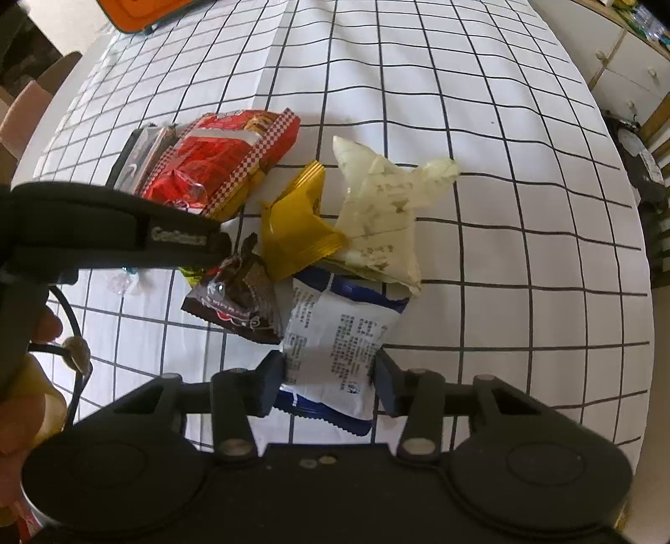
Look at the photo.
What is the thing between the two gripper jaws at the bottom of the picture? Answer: It's a small wrapped packet with printed text on it.
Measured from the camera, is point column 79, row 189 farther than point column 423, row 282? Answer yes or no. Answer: no
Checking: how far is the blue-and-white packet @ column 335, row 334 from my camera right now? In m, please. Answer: 0.16 metres
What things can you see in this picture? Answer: Assorted snack packets, a checked tablecloth, a black gripper, part of a hand and some white drawers.
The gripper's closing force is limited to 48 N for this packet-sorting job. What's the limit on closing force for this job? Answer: 48 N
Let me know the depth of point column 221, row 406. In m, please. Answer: 0.07 metres
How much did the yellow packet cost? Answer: The photo can't show what the yellow packet cost.
